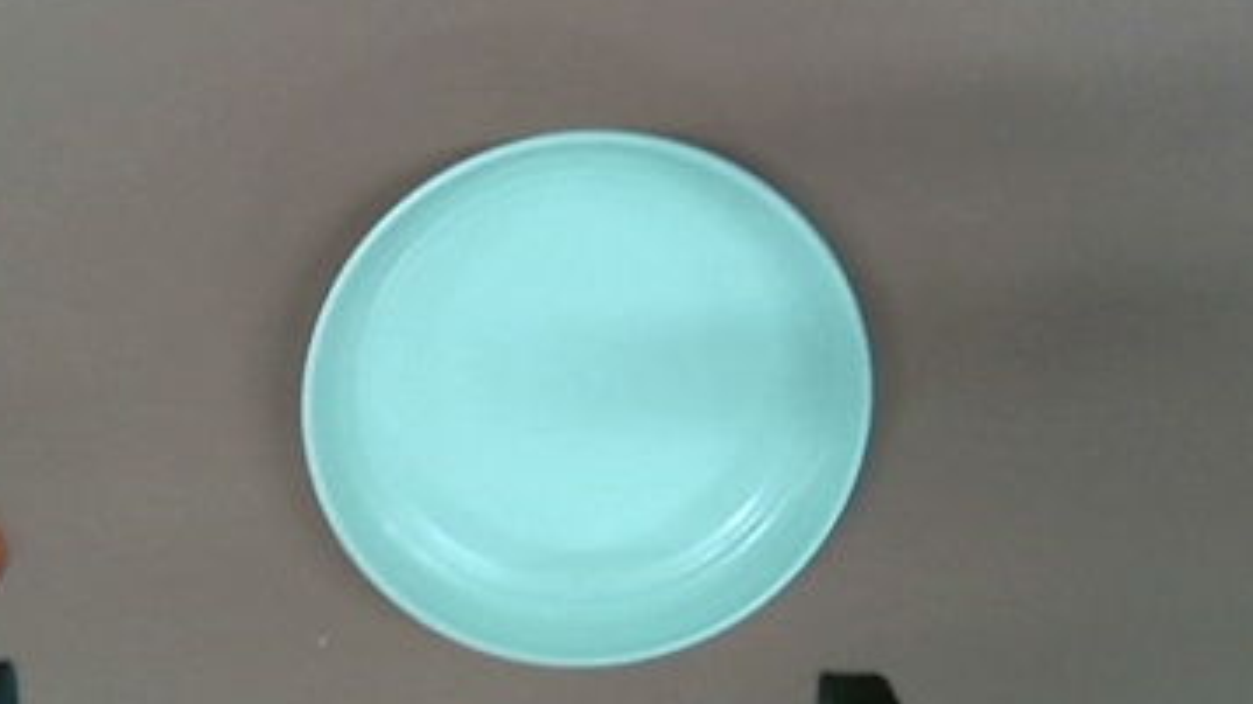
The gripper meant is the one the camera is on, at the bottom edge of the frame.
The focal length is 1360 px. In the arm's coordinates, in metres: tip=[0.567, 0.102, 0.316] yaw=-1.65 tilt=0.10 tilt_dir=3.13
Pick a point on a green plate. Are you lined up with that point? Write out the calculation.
Green plate: at (586, 394)
Spot straight below the gripper: (471, 188)
Gap right in the picture ~ 0.039 m
Gap up in the picture ~ -0.079 m
Picture right, in the arm's axes = (cos(yaw), sin(yaw)) = (cos(-1.65), sin(-1.65)) = (-0.079, -0.997)
Picture up, in the arm's axes = (-sin(yaw), cos(yaw)) = (0.997, -0.079)
Move = gap right * picture right + gap up * picture up = 0.039 * (-0.079, -0.997) + (-0.079) * (0.997, -0.079) = (-0.082, -0.033) m
New position = tip + move = (0.567, 0.102) + (-0.082, -0.033) = (0.485, 0.069) m
Distance to move = sqrt((-0.082)**2 + (-0.033)**2) = 0.088 m
Lined up (within 0.02 m)? 0.088 >= 0.02, so no
